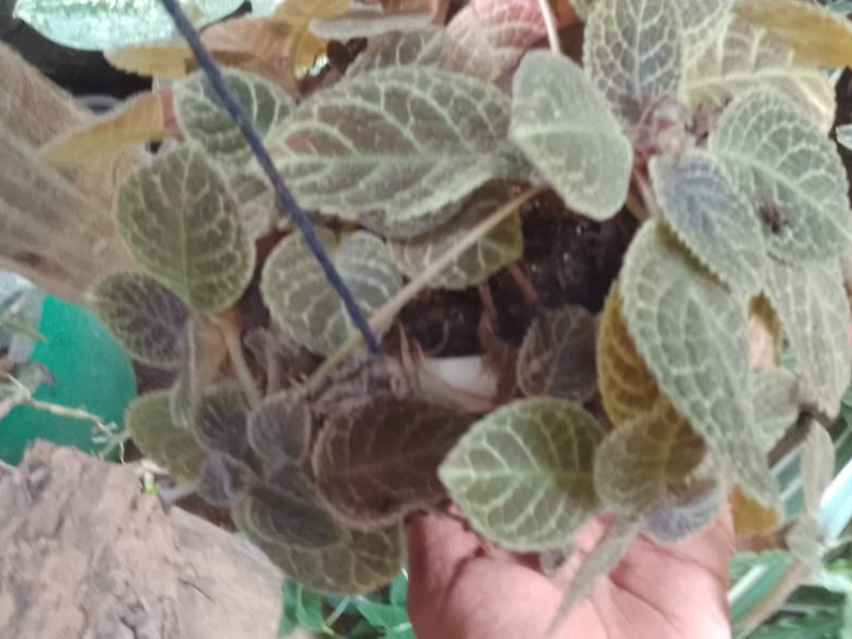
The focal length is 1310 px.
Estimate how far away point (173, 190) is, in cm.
34.6
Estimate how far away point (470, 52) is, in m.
0.37
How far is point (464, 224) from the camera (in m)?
0.35
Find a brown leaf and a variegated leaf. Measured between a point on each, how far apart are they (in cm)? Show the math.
Brown leaf: at (385, 459), depth ≈ 34.6 cm
Variegated leaf: at (695, 352), depth ≈ 31.5 cm
Difference across the image ≈ 8.3 cm
Depth difference = 34.6 - 31.5 = 3.1 cm
Total distance = sqrt(difference across the image^2 + depth difference^2) = sqrt(8.3^2 + 3.1^2) = 8.9 cm
